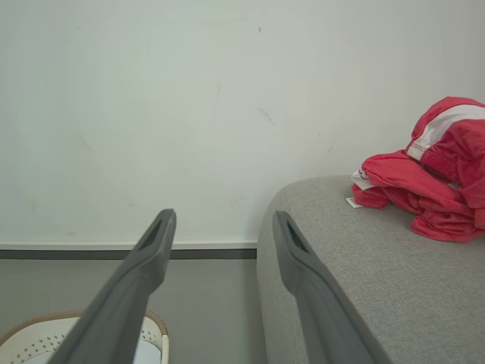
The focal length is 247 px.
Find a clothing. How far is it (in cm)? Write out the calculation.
Pixel: (455, 172)
Edges: (428, 238), (484, 104)
Size in pixels = √((484 - 428)² + (238 - 104)²) = 145 px
True size ≈ 17.1 cm
Depth = focal length · true size / size in pixels = 247 · 17.1 / 145 = 29.1 cm
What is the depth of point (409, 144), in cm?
32.0
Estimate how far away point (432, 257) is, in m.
0.263
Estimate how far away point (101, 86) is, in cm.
53.1
